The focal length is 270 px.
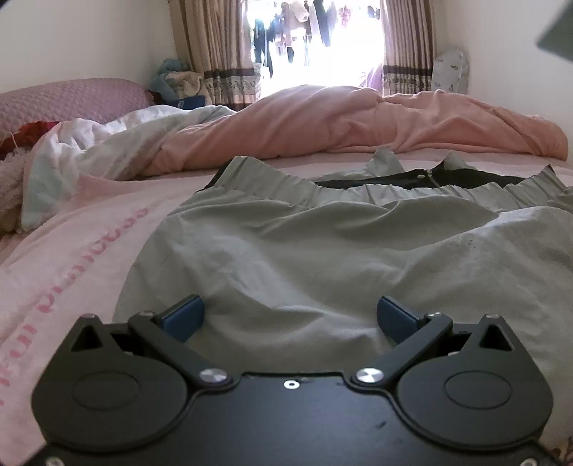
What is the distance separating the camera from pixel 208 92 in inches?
71.83

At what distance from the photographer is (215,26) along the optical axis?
63.17 inches

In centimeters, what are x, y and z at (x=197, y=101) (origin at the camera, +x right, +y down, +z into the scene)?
(-74.8, -102.1, 173.3)

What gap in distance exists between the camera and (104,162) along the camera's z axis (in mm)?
549

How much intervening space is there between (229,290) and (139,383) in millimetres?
105

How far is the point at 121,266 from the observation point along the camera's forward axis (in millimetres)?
252

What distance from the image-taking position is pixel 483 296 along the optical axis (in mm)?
132

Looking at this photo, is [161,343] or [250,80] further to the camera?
[250,80]

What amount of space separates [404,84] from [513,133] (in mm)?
1778

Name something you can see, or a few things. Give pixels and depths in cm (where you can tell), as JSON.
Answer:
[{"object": "bed", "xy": [90, 244]}, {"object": "grey garment", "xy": [322, 251], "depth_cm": 19.9}]

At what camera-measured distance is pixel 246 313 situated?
0.15 m

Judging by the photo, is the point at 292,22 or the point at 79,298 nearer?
the point at 79,298

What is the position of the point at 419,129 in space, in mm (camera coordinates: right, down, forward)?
(272, -237, 515)

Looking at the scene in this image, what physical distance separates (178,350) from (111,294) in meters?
0.20

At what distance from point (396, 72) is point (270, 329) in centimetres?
242.9

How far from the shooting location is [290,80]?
7.978 ft

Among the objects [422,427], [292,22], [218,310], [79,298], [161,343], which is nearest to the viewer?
[422,427]

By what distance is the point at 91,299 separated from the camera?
0.667 feet
